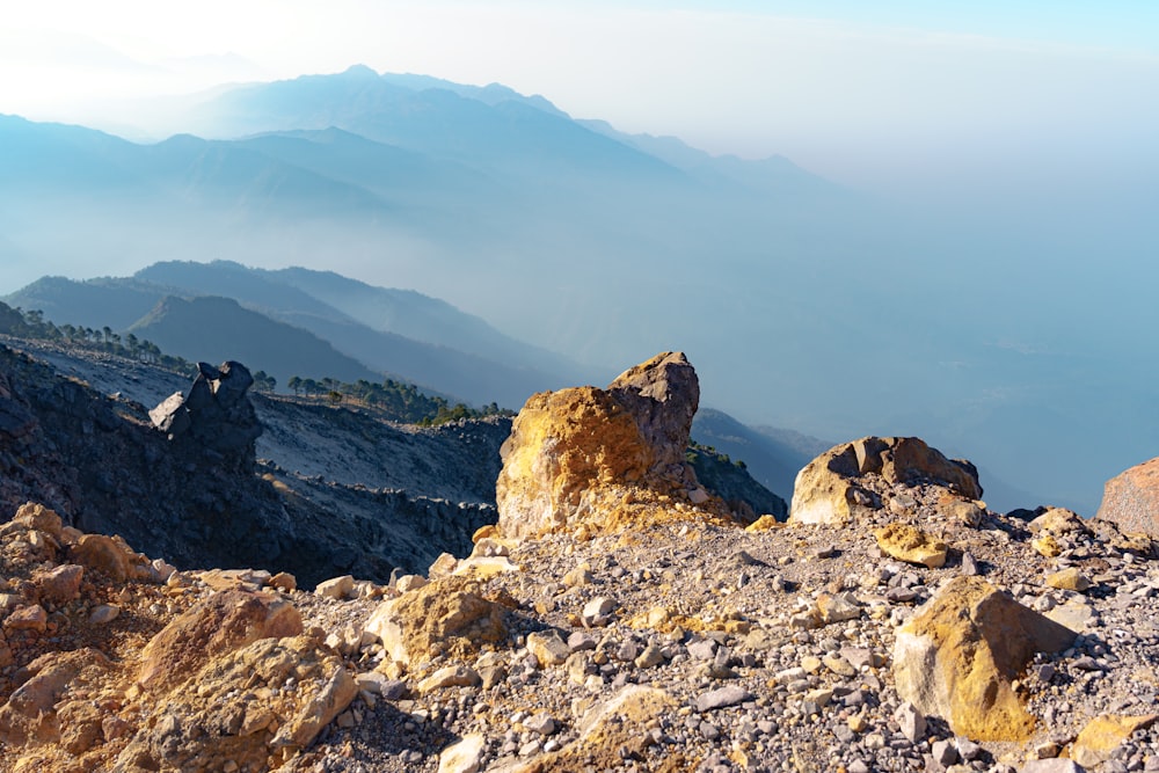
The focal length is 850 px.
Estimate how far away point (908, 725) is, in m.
7.316
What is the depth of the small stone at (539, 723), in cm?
801.6
